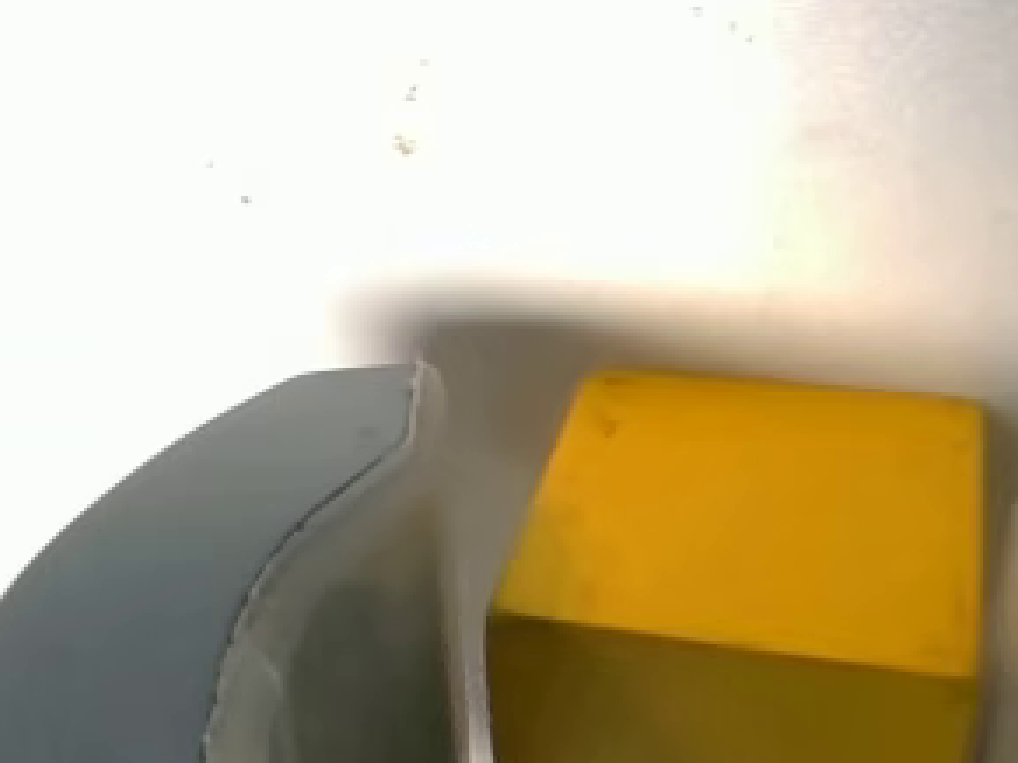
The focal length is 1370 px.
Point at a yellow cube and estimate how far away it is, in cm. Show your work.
Pixel: (736, 610)
Edge pixels: (491, 634), (977, 663)
Span in the image = sqrt((977 - 491)^2 + (663 - 634)^2) = 487 px
Real span: about 3.8 cm
Distance from the camera = focal length * real span / span in the image = 1370 * 3.8 / 487 = 10.7 cm
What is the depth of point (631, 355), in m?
0.14
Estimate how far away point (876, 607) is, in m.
0.11
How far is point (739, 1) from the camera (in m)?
0.12
